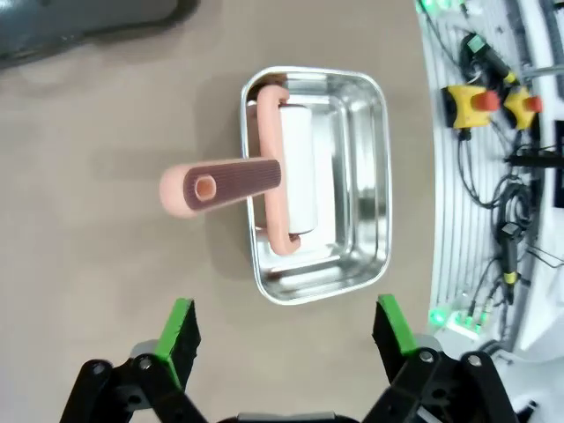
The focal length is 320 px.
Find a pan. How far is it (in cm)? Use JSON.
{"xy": [366, 176], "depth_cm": 29.7}
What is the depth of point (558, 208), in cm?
69.0
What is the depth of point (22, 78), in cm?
20.1
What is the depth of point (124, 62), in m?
0.234
